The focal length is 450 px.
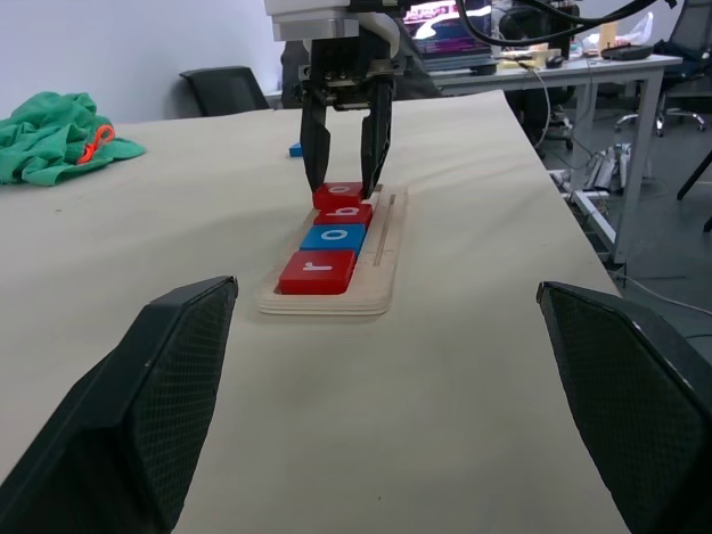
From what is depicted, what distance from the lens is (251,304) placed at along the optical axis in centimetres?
20.5

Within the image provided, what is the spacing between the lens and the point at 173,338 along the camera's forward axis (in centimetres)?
6.8

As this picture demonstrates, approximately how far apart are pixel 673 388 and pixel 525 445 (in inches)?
2.53

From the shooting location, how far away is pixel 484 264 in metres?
0.22

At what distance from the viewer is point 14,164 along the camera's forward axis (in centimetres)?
44.8

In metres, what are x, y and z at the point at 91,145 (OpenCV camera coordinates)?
(-0.307, -0.142, 0.519)

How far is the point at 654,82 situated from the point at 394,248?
1.45 metres

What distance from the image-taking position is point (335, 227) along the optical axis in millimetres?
249

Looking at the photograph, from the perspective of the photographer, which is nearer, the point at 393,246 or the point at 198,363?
the point at 198,363

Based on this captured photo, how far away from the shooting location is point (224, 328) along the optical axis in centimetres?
9.6

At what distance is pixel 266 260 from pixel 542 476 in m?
0.18

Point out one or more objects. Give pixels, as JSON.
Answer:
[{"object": "small blue block", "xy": [293, 152]}]

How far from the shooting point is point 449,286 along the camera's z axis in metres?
0.20

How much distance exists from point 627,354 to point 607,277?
14.9 cm

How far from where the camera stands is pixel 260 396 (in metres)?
0.15

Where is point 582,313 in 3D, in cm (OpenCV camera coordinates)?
(4.3, 0.9, 8.4)

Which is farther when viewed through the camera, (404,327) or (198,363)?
(404,327)
